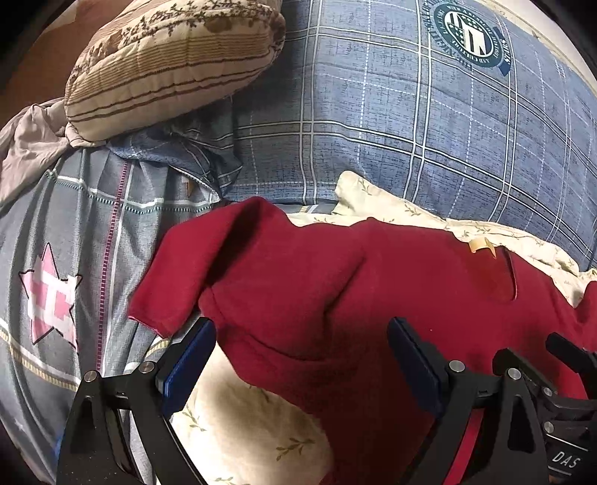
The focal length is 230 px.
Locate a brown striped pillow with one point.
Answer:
(168, 63)

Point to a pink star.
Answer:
(52, 295)

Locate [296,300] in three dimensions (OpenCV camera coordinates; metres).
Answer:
(-0.004, 0.030, 0.147)

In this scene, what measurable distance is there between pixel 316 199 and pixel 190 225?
0.542 feet

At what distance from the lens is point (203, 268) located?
17.5 cm

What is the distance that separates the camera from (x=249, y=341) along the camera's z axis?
13.7cm

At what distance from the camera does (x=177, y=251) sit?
0.195m

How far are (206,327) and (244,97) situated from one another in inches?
11.65

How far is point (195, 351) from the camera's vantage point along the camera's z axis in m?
0.085

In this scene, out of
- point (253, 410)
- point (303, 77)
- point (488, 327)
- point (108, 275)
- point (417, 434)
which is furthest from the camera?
point (303, 77)

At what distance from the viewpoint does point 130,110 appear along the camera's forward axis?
15.1cm

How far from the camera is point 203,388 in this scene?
0.129m

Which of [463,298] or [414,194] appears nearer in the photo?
[463,298]

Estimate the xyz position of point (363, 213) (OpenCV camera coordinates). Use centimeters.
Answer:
(7.2, -4.7, 25.7)

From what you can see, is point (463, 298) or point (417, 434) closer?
point (417, 434)

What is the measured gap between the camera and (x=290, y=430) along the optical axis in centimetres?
10.8

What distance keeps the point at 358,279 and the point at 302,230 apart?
0.245 ft

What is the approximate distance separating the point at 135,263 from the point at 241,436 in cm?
18.3

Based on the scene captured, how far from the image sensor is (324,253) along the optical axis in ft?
0.581
